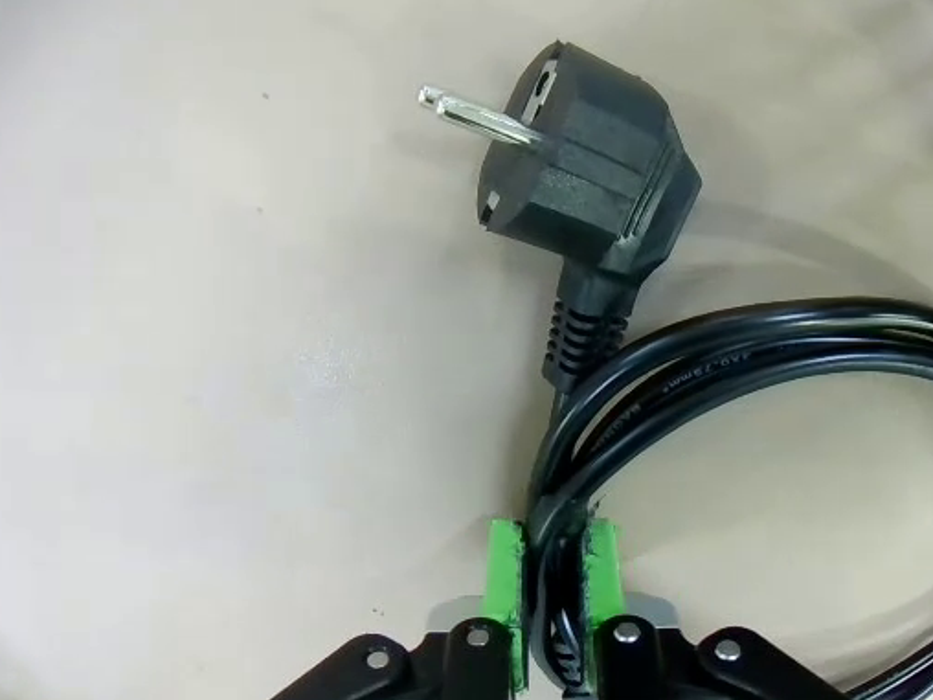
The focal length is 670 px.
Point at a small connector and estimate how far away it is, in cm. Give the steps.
Location: (586, 179)
Edge pixels: (507, 235), (686, 154)
Span in pixels = √((686 - 507)² + (235 - 154)²) = 196 px
Real span ≈ 3.5 cm
Distance from the camera = focal length · real span / span in pixels = 670 · 3.5 / 196 = 12.0 cm
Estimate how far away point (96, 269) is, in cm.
14.3
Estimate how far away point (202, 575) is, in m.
0.173
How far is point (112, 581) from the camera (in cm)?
17.5
